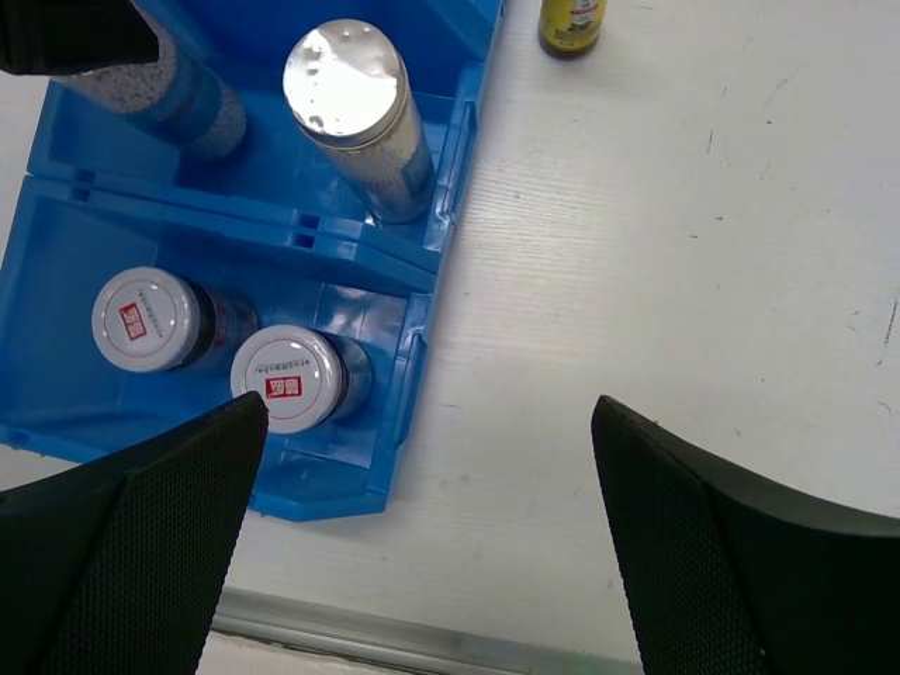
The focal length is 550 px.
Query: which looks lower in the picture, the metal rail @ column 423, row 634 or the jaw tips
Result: The metal rail @ column 423, row 634.
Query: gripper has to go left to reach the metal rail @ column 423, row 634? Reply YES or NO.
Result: YES.
